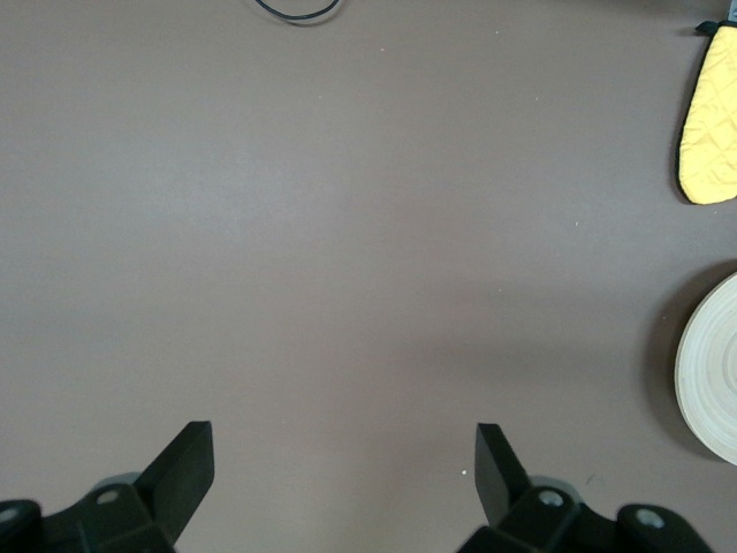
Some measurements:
If I'm looking through this camera, how far away is the surface at (476, 110), in inches? Digits only.
23.9

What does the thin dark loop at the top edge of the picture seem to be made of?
Cord or plastic-coated cable

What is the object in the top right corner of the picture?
A quilted oven mitt or pot holder

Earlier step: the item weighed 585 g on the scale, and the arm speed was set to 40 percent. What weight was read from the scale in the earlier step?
585 g

Could you estimate how far the surface at (698, 271) is from the camera, in inches? Digits only.
24.8

The surface at (27, 517) is it farther from camera than the plate at (709, 370)? (Y/N)
N

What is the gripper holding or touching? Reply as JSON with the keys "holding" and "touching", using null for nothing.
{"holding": null, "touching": null}

How far does the camera sit from the surface at (720, 228), in inches? Digits only.
24.6

